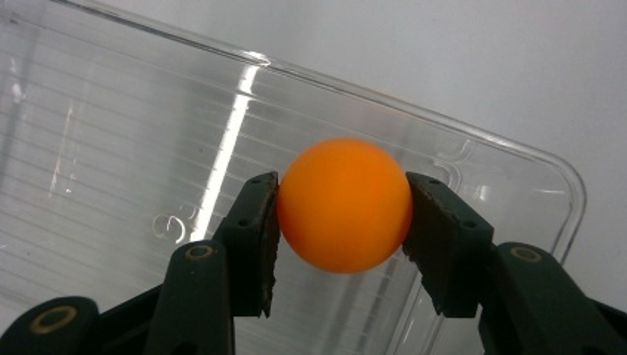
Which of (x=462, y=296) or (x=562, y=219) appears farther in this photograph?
(x=562, y=219)

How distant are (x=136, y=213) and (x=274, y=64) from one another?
107 mm

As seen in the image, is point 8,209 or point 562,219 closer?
point 562,219

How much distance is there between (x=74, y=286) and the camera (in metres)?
0.178

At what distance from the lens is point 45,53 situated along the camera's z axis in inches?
6.64

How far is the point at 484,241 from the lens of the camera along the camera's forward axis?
6.8 cm

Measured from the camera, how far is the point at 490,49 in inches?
5.71

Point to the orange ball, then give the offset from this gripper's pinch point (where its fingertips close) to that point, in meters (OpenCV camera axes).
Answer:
[343,203], offset (-0.003, -0.002, -0.042)

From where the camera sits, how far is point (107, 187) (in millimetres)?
171

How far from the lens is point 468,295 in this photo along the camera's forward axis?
72 mm

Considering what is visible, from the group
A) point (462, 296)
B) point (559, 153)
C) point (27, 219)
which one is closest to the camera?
point (462, 296)

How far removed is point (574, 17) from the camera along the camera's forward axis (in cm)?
14.0

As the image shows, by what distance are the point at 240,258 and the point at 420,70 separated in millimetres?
123

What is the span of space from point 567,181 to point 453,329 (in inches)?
3.44

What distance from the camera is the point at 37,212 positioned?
6.97 inches

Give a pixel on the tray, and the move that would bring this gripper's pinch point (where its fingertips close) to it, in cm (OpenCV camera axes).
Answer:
[111,148], offset (-11.6, -2.3, 5.5)

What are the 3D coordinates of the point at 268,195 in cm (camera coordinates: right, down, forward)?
(-1.2, 0.5, 8.4)

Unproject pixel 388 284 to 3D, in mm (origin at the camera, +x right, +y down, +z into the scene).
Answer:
(37, 53, 159)

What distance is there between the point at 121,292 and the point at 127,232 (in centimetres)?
3.4
